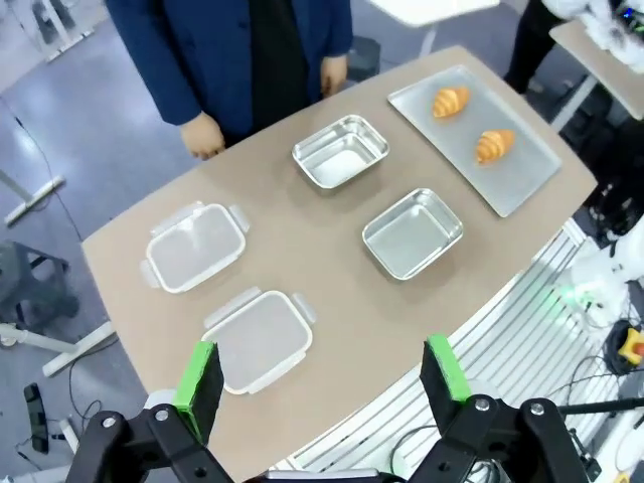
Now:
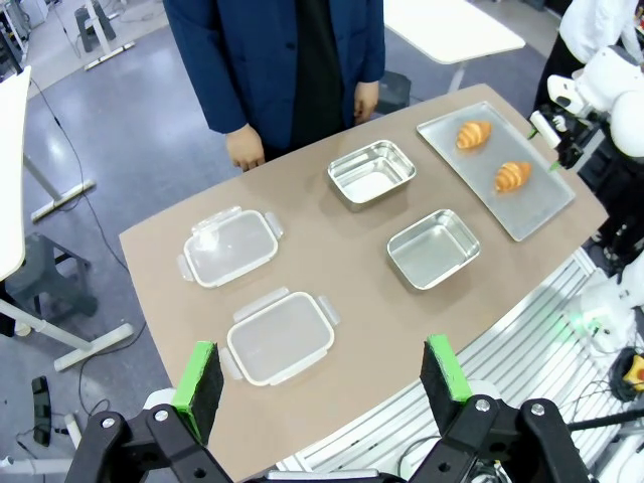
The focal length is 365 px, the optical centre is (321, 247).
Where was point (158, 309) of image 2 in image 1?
[127, 321]
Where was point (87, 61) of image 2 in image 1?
[47, 54]
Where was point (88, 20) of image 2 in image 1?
[45, 12]
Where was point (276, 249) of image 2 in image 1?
[243, 245]
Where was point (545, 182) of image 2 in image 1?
[530, 150]
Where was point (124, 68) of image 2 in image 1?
[86, 56]
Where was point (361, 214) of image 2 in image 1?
[332, 199]
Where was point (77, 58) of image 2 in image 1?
[38, 52]
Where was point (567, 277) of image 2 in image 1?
[556, 248]
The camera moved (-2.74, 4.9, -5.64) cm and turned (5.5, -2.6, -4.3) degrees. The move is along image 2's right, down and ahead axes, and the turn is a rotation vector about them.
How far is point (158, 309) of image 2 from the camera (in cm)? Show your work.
Same point in image 1: (127, 321)
Lens distortion: too large to triangulate
Depth ≈ 69.3 cm
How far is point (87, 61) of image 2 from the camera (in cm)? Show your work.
Same point in image 1: (47, 54)
Lens distortion: too large to triangulate
Depth ≈ 248.6 cm
